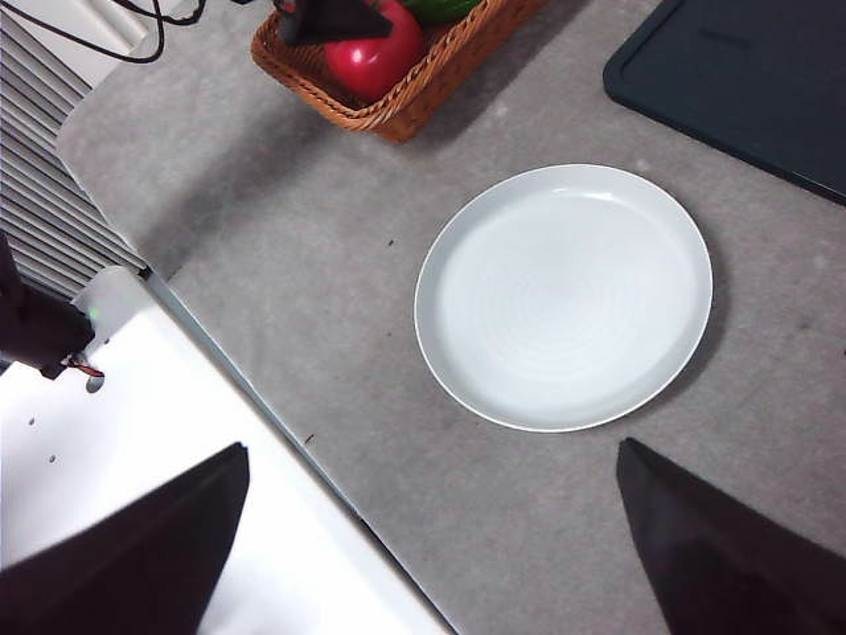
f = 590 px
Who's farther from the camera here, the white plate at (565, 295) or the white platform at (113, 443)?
white platform

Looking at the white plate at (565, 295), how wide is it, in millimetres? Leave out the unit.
187

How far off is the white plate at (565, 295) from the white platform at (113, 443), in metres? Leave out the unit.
0.375

